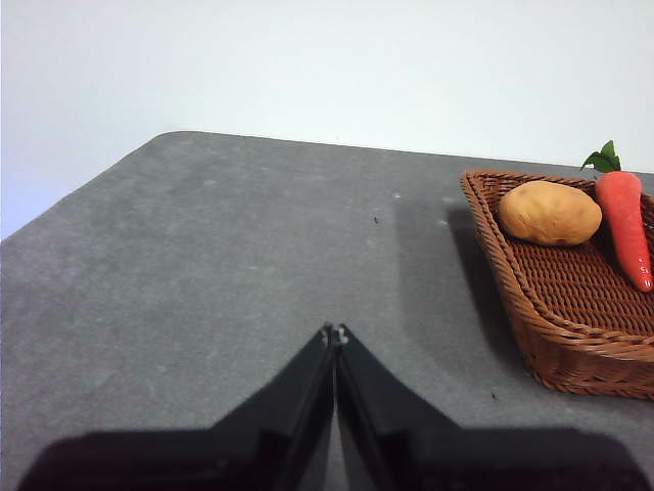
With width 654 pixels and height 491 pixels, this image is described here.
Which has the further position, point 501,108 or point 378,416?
point 501,108

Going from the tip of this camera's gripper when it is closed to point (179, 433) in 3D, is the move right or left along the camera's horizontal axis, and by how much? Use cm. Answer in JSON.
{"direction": "left", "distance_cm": 1.9}

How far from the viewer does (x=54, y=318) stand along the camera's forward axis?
33.2cm

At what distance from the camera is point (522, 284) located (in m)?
0.301

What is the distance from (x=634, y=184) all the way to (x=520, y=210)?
11.9 centimetres

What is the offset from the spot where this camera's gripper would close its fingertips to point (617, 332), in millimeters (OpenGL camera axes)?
(157, -21, -127)

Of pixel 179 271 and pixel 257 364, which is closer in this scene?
pixel 257 364

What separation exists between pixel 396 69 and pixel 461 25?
0.104 meters

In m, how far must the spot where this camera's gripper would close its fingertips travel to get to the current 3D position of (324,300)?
0.245

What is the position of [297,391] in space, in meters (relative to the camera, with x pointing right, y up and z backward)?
(-0.007, -0.029, -0.091)

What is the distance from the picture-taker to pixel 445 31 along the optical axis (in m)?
0.662

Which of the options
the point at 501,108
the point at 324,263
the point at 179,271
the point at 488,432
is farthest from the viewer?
the point at 501,108

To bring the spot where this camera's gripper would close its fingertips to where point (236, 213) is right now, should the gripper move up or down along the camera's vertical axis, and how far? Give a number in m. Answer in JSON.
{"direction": "up", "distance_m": 0.063}

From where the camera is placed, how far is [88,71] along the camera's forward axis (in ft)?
2.335

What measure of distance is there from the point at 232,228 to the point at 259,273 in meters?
0.088

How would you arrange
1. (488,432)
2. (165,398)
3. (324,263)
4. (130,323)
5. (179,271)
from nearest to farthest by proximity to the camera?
1. (488,432)
2. (165,398)
3. (130,323)
4. (179,271)
5. (324,263)

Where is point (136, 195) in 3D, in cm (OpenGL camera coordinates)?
(-22.3, 5.7, -52.5)

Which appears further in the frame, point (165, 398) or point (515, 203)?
point (515, 203)

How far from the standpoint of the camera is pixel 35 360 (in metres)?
0.296

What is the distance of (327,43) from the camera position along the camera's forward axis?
2.224ft

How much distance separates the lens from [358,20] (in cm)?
66.1

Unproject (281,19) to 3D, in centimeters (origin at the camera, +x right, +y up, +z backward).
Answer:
(-7.6, 32.3, -66.5)

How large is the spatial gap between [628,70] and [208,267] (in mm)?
660

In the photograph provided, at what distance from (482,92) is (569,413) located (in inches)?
21.07

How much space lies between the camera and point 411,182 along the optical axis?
0.631 m

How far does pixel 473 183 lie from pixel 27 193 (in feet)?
2.487

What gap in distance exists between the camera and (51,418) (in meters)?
0.259
